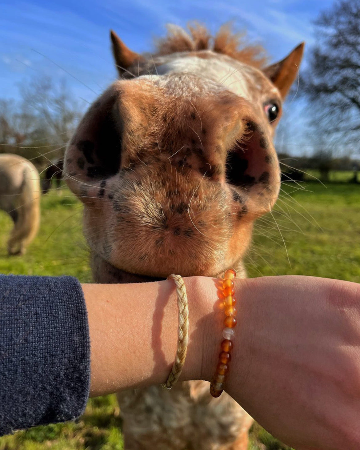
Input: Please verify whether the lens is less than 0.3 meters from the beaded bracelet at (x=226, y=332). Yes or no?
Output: Yes.
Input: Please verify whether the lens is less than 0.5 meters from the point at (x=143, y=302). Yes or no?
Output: Yes.
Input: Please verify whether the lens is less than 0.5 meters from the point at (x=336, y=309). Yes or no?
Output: Yes.
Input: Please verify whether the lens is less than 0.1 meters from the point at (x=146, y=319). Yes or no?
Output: No.
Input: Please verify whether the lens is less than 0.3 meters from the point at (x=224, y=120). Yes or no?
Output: Yes.
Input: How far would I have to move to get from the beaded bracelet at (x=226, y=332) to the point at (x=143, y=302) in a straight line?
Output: I'd say 0.045 meters.
